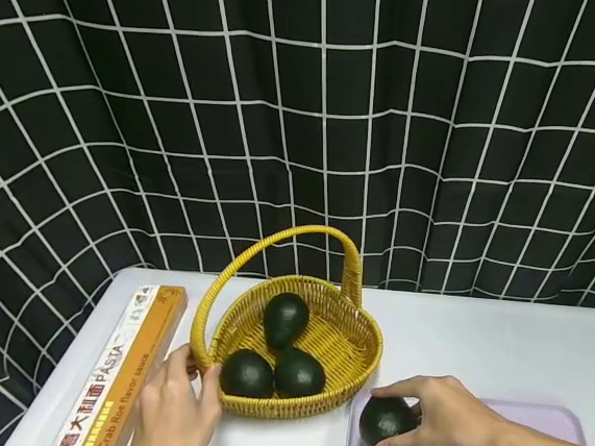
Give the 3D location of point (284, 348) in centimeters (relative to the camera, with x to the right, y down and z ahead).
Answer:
(-1.6, 18.6, 66.6)

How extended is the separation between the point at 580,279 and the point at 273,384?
508mm

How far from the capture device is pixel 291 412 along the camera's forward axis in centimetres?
59.9

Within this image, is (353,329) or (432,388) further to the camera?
(353,329)

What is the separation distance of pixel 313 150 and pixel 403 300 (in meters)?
0.328

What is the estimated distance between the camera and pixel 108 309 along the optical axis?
0.777m

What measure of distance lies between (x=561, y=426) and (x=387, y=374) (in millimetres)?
238

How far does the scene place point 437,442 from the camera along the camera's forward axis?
17.00 inches

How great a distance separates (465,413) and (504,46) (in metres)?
0.400

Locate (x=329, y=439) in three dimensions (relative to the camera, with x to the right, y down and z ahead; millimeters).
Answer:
(39, 294, 591)

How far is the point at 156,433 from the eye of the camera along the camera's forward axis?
1.524ft

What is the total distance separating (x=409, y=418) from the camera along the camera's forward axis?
507 mm

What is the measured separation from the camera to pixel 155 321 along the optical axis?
721 mm

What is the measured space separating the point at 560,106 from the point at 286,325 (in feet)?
1.488

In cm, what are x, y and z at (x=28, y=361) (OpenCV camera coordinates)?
(-35.0, 20.6, 71.6)

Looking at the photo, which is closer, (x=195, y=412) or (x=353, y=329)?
(x=195, y=412)

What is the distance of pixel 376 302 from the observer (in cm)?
78.3

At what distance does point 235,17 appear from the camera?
52.9cm

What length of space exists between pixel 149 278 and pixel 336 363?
33.8 centimetres

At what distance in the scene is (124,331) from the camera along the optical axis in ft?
2.333
